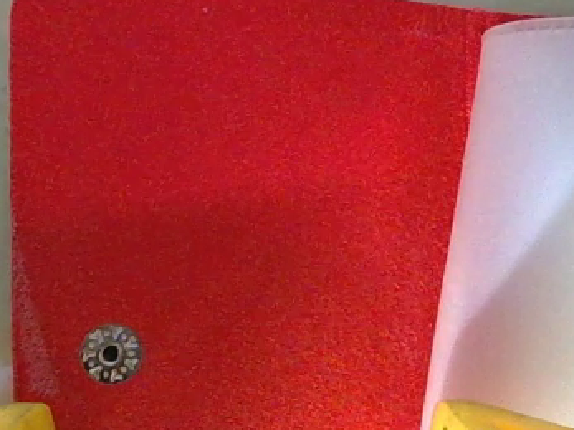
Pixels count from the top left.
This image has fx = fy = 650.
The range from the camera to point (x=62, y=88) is 0.093 metres.
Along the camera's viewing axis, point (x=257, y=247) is 0.098 metres out.
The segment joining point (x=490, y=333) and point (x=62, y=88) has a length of 0.076 metres.
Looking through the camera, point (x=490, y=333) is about 0.106 metres away.
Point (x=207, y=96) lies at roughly 0.097 metres from the camera.
